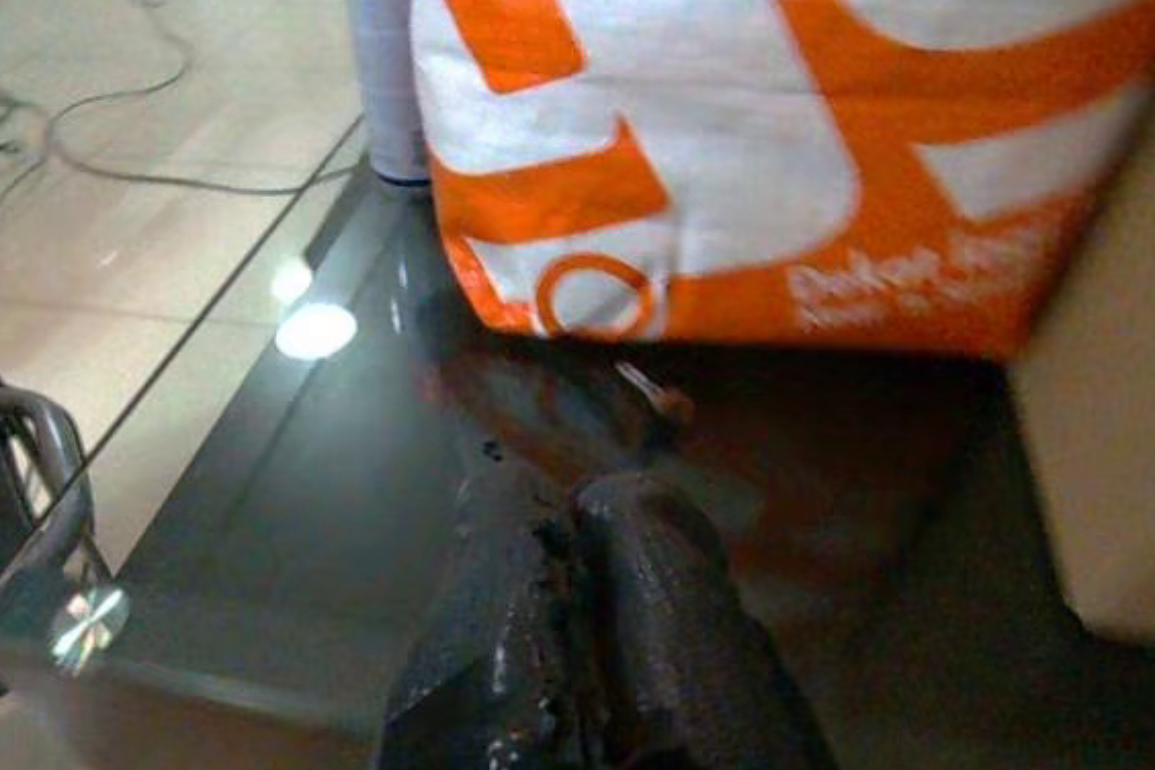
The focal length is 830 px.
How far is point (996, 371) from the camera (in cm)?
37.6
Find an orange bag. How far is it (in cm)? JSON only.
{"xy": [732, 142], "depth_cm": 30.7}
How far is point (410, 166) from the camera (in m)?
0.522
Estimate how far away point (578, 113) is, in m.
0.317
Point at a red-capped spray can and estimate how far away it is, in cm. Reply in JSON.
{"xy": [390, 138], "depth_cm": 50.9}
